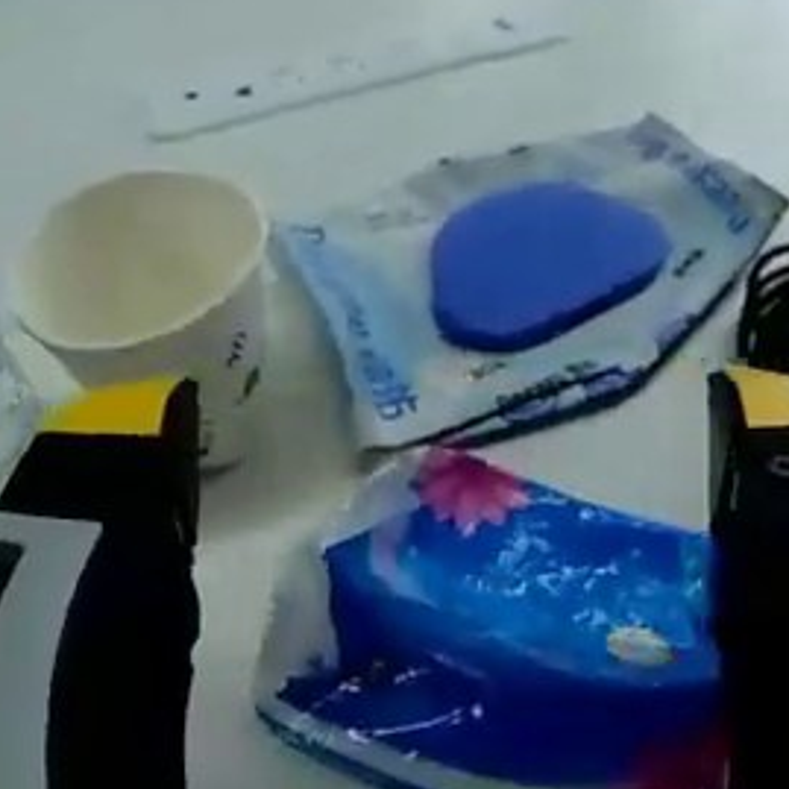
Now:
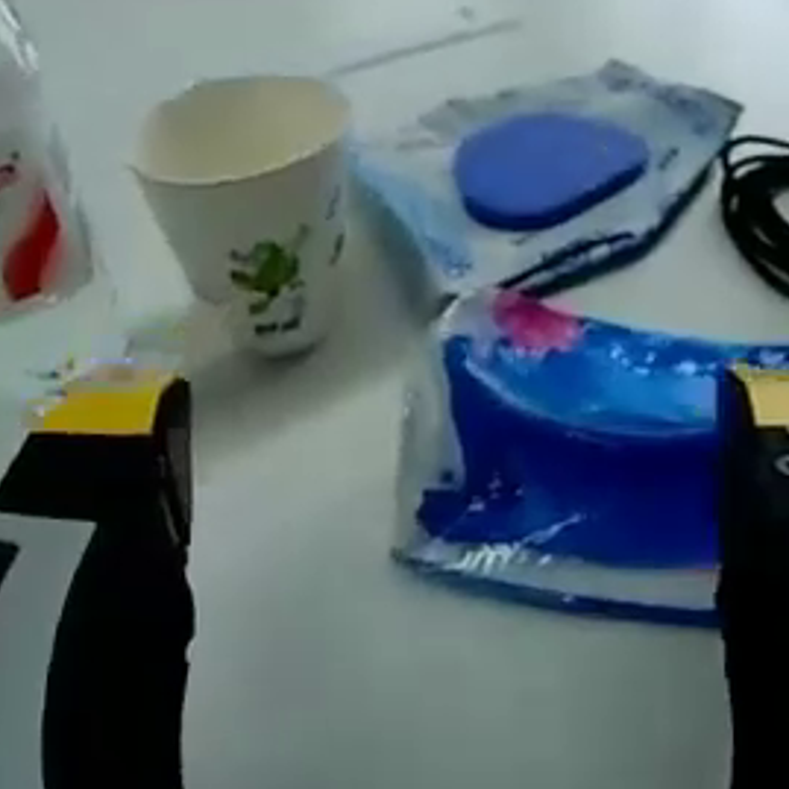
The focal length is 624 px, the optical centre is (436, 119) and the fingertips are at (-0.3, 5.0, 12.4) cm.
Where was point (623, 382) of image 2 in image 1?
[548, 588]
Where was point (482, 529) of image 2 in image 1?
[353, 712]
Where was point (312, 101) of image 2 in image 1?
[222, 217]
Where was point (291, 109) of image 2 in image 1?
[195, 231]
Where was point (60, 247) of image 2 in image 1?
out of view
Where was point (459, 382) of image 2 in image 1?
[338, 584]
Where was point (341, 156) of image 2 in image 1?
[261, 280]
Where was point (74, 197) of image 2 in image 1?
out of view
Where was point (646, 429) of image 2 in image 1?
[563, 658]
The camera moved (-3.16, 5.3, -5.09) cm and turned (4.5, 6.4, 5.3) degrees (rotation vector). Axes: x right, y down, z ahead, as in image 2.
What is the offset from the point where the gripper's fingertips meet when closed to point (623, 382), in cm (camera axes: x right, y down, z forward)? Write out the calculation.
Match in image 1: (548, 588)
Lens distortion: too large to triangulate
Estimated depth ≈ 18.2 cm
Right of the camera ≈ 6.0 cm
Down from the camera ≈ 8.5 cm
Offset = (right, down, depth) - fingertips = (6.0, 8.5, 18.2) - (-0.3, 5.0, 12.4) = (6.3, 3.5, 5.8) cm
Is that point where the fingertips would close? no
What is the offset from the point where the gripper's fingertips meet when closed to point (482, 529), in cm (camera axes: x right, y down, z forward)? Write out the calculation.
Match in image 1: (353, 712)
Lens distortion: too large to triangulate
Estimated depth ≈ 14.1 cm
Right of the camera ≈ 1.2 cm
Down from the camera ≈ 11.0 cm
Offset = (right, down, depth) - fingertips = (1.2, 11.0, 14.1) - (-0.3, 5.0, 12.4) = (1.5, 6.0, 1.7) cm
Is that point where the fingertips would close? no
